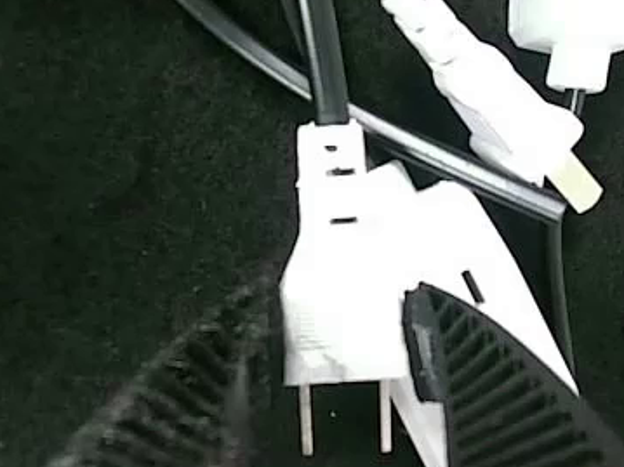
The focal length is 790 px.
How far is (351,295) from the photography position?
126mm

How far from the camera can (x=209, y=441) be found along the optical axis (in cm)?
9.5

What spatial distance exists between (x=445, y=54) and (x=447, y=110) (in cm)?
2.2

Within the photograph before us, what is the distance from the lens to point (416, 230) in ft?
0.440

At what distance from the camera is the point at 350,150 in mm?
130

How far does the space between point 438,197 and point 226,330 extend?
1.74 inches

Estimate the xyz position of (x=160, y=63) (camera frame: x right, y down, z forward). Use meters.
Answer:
(-0.027, -0.031, 0.145)

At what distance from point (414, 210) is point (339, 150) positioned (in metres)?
0.017

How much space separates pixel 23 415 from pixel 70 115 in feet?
0.179

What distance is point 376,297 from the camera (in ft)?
0.415

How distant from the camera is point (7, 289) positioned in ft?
0.482

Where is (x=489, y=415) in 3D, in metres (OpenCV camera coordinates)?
(0.022, 0.022, 0.096)

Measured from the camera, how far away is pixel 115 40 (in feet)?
0.472

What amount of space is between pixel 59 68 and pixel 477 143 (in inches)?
2.95

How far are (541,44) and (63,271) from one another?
95 mm

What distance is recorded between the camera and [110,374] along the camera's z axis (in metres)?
0.150

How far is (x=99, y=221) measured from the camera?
0.482ft

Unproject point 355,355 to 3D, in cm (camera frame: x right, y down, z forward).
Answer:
(0.7, 1.9, 12.4)
